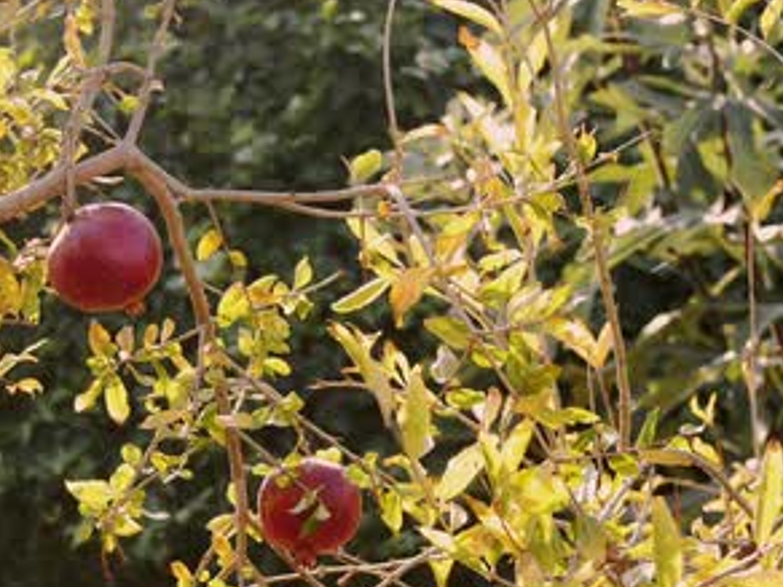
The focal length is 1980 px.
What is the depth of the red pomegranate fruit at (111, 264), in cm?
153.0
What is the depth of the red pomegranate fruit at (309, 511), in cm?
162.7
